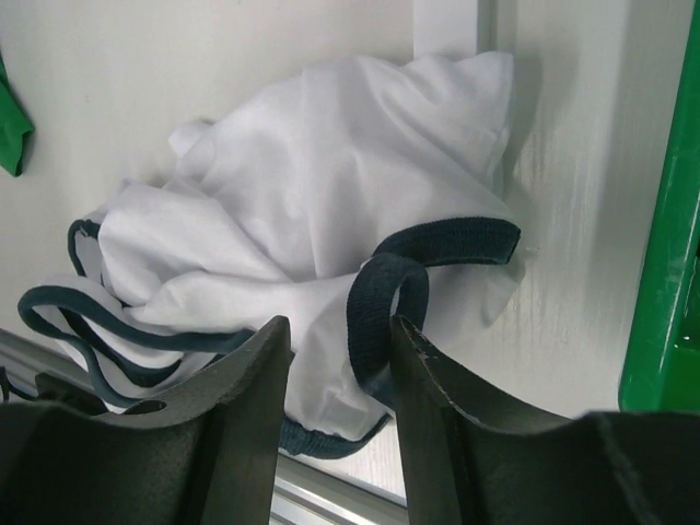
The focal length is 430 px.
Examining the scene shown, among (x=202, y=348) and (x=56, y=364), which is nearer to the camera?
(x=202, y=348)

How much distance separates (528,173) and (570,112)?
30 millimetres

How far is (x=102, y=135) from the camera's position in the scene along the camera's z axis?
14.27 inches

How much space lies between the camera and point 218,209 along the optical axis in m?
0.211

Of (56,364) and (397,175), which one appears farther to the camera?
(56,364)

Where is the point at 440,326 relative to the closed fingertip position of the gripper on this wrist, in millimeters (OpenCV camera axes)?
(48, 10, 62)

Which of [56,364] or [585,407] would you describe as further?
[56,364]

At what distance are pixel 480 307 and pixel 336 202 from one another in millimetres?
88

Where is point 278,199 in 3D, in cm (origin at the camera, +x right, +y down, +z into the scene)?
(-3.4, -3.2, 20.3)

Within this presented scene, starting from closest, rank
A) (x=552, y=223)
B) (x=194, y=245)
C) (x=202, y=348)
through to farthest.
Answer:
(x=552, y=223)
(x=194, y=245)
(x=202, y=348)

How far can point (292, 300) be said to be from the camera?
0.641 feet

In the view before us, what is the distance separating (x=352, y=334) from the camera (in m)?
0.145

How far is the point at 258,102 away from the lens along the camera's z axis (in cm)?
21.5

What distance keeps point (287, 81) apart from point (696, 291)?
7.83 inches

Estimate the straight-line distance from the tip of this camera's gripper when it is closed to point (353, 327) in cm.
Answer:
0.6

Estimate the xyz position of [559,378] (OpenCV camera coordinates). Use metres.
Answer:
(0.103, 0.056, 0.210)

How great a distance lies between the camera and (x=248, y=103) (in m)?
0.221

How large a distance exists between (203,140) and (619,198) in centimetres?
21.7

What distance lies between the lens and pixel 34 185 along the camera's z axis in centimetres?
44.8

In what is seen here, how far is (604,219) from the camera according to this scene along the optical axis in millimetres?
183

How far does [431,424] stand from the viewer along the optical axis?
0.261ft

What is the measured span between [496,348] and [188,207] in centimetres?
17.4

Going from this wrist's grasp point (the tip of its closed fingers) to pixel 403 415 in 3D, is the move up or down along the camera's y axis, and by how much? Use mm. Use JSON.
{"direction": "down", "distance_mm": 20}

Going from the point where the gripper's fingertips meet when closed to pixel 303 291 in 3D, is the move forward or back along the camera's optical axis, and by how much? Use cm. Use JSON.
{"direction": "forward", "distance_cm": 4.4}

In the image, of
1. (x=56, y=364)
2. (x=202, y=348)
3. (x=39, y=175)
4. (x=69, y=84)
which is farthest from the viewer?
(x=56, y=364)

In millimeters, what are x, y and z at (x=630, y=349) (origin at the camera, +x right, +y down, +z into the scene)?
(90, 27, 136)

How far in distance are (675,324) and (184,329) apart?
8.92 inches
